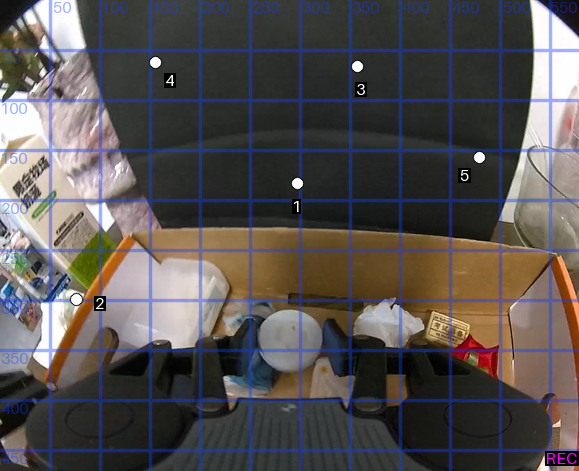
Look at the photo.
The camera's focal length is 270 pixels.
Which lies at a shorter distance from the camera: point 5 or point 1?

Closer: point 5

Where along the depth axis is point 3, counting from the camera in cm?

9.1 cm, roughly.

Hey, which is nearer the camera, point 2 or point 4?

Point 4 is closest.

